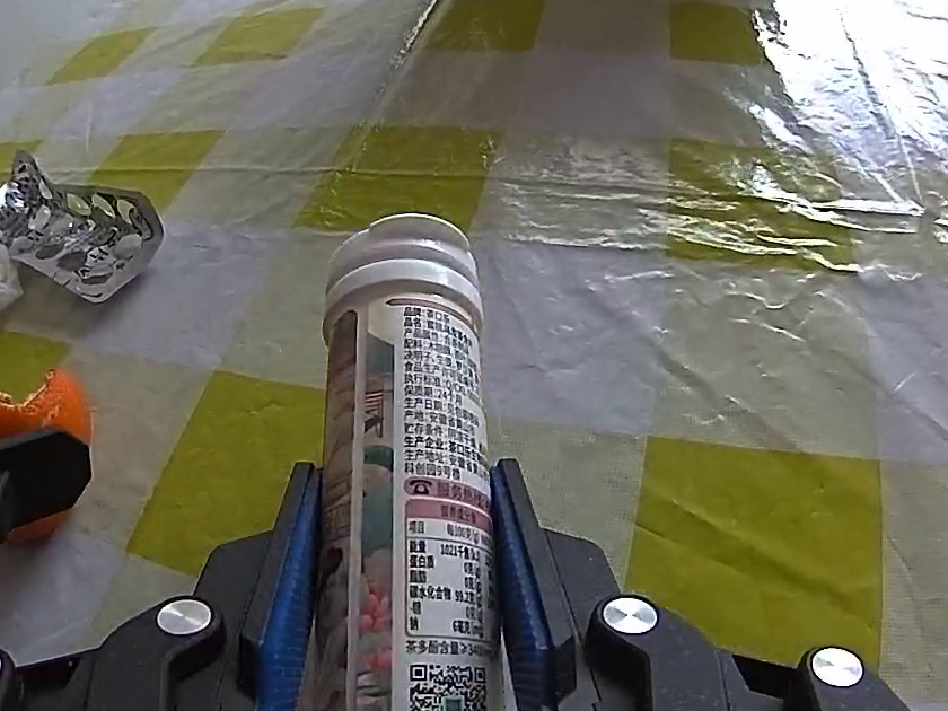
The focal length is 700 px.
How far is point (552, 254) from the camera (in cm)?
18.7
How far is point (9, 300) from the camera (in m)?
0.221
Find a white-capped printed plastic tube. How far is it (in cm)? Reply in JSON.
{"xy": [406, 482], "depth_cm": 10.1}
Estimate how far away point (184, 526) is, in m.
0.154
